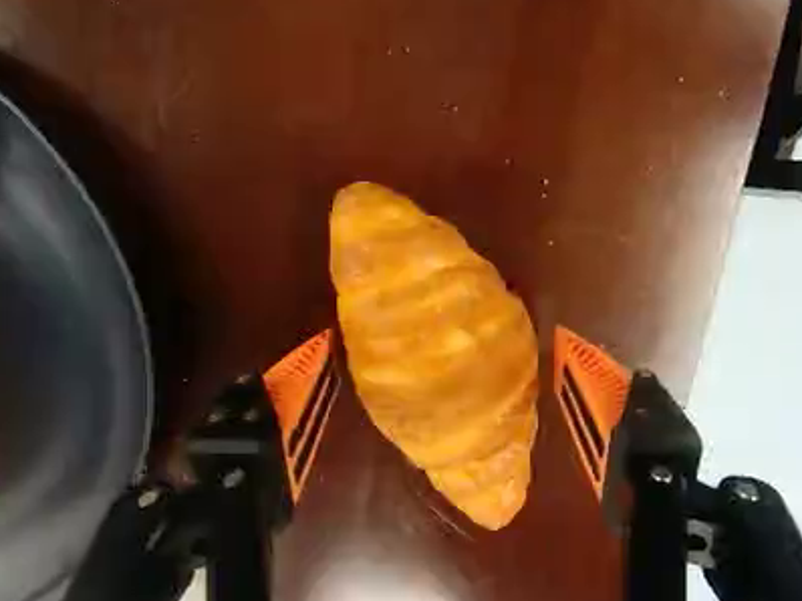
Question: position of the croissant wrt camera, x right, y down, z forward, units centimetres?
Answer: [-0.2, 2.5, 15.8]

